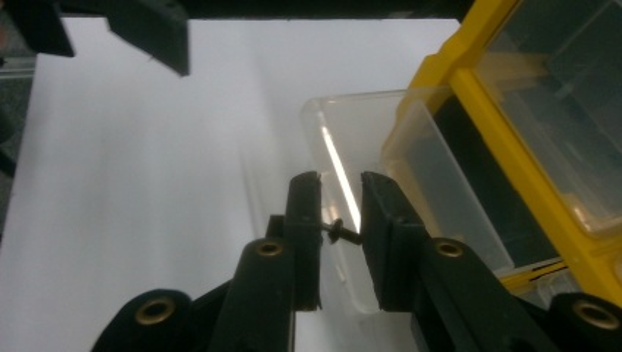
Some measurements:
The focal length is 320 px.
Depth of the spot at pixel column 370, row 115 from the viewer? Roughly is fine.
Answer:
It's roughly 0.21 m from the lens.
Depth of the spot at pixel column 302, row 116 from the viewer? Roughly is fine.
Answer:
It's roughly 0.19 m from the lens.
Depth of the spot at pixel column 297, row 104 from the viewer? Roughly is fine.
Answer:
It's roughly 0.32 m from the lens.
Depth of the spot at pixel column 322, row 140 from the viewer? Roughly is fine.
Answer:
It's roughly 0.17 m from the lens.
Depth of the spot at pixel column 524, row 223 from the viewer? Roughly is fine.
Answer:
It's roughly 0.18 m from the lens.
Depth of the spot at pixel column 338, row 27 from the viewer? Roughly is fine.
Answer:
It's roughly 0.40 m from the lens.
